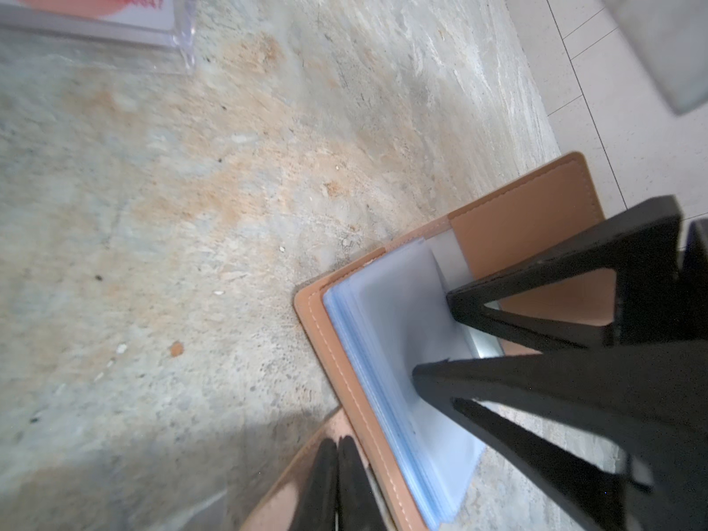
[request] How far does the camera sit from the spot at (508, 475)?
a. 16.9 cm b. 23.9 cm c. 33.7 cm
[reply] a
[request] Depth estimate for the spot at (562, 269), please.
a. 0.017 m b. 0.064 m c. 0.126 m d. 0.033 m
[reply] c
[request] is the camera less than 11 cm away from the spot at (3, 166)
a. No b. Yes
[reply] b
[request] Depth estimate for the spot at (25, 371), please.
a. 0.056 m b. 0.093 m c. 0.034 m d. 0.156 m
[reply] a
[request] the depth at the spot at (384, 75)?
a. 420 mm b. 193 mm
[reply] b
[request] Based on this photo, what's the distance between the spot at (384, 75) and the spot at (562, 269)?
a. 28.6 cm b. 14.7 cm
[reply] b
